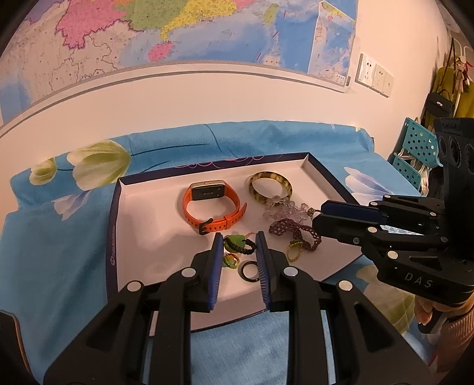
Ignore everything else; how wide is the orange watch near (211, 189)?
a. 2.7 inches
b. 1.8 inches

a.

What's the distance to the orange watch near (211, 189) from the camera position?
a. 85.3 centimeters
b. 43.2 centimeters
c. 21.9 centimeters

c.

